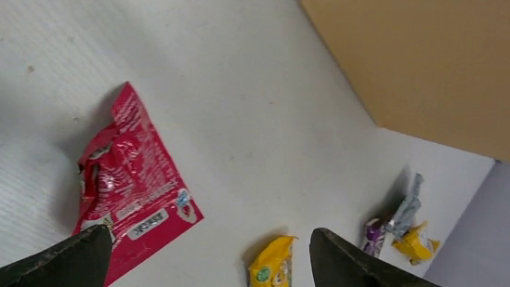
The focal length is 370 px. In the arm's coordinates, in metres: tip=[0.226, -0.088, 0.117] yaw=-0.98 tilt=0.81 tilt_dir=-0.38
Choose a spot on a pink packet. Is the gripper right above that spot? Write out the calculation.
Pink packet: pixel (134, 190)
Where the gripper would land: (125, 177)
Error right in the image ≈ 0.007 m
Error up in the image ≈ -0.013 m
Image right, in the arm's axes = (cos(yaw), sin(yaw)) = (cos(-0.98), sin(-0.98)) = (0.557, -0.830)
Image up, in the arm's axes = (-sin(yaw), cos(yaw)) = (0.830, 0.557)
Move = error right · image right + error up · image up = 0.007 · (0.557, -0.830) + (-0.013) · (0.830, 0.557) = (-0.007, -0.013) m
Goal = tip + move = (0.226, -0.088) + (-0.007, -0.013) = (0.219, -0.101) m
Distance to move = √((-0.007)² + (-0.013)²) = 0.015 m
Lined up (within 0.02 m)? 0.015 < 0.02, so yes
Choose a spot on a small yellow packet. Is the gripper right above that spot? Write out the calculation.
Small yellow packet: pixel (270, 271)
Where the gripper would land: (125, 177)
Error right in the image ≈ 0.139 m
Error up in the image ≈ -0.144 m
Image right, in the arm's axes = (cos(yaw), sin(yaw)) = (cos(-0.98), sin(-0.98)) = (0.557, -0.830)
Image up, in the arm's axes = (-sin(yaw), cos(yaw)) = (0.830, 0.557)
Move = error right · image right + error up · image up = 0.139 · (0.557, -0.830) + (-0.144) · (0.830, 0.557) = (-0.042, -0.196) m
Goal = tip + move = (0.226, -0.088) + (-0.042, -0.196) = (0.184, -0.284) m
Distance to move = √((-0.042)² + (-0.196)²) = 0.200 m
Lined up (within 0.02 m)? 0.200 ≥ 0.02, so no
